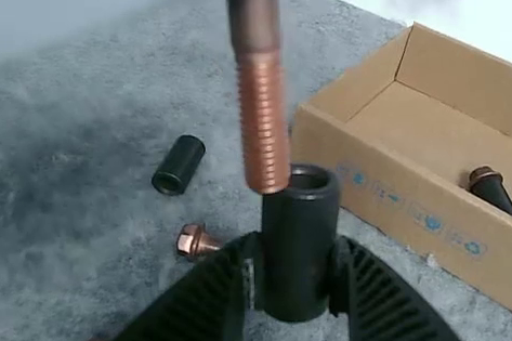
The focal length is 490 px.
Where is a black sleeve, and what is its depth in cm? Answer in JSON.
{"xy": [300, 210], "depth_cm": 11.6}
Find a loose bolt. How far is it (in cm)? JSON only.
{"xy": [193, 240], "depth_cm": 22.9}
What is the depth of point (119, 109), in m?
0.31
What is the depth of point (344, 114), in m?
0.32
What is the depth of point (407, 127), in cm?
34.5
